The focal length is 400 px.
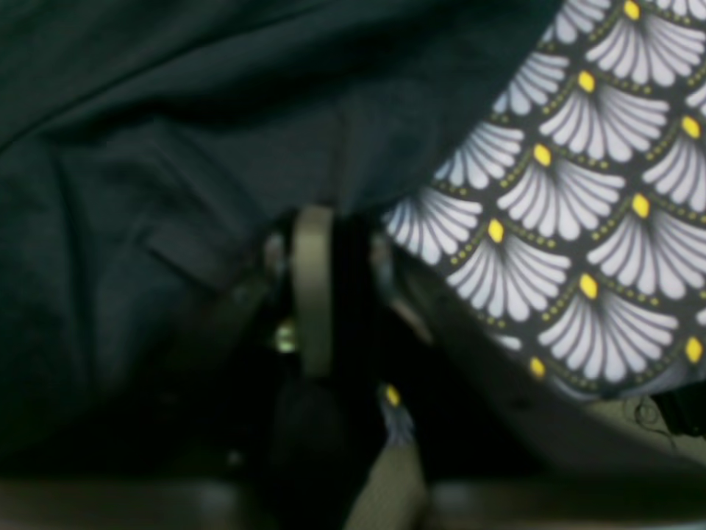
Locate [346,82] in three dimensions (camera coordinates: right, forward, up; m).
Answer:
(-0.002, 0.116, 0.053)

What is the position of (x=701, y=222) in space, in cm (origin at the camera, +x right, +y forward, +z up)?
(9.3, 10.9, 1.1)

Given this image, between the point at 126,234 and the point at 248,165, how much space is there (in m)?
0.039

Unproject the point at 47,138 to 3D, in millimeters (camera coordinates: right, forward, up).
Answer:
(-90, 115, 37)

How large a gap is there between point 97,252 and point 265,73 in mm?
69

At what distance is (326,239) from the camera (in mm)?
98

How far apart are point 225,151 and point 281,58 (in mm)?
31

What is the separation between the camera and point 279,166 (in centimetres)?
11.4

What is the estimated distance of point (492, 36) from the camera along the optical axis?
118 millimetres

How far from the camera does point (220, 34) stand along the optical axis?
0.384 feet

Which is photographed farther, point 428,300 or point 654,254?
point 654,254

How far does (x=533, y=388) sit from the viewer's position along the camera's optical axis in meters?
0.061

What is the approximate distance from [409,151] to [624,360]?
7.8 cm

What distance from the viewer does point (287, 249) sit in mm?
96

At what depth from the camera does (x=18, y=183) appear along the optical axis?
113 millimetres

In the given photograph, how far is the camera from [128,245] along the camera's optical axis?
111 millimetres

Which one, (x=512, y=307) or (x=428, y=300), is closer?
(x=428, y=300)

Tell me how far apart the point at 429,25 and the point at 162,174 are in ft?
0.285

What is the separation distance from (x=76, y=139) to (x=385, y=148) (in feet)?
0.295

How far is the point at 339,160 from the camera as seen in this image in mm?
113
